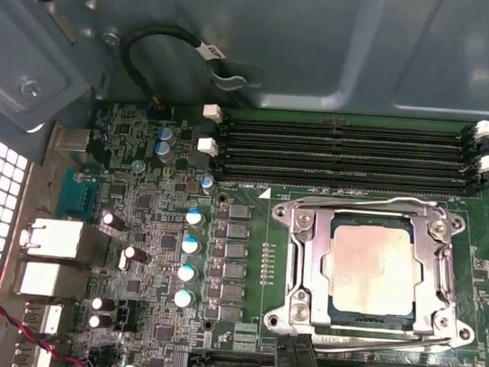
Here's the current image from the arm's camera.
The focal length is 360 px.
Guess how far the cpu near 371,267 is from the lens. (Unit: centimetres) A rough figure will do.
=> roughly 18 centimetres
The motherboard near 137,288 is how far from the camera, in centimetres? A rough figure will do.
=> roughly 18 centimetres
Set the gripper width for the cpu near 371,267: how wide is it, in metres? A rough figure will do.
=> roughly 0.05 metres
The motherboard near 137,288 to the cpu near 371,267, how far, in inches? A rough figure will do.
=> roughly 5 inches
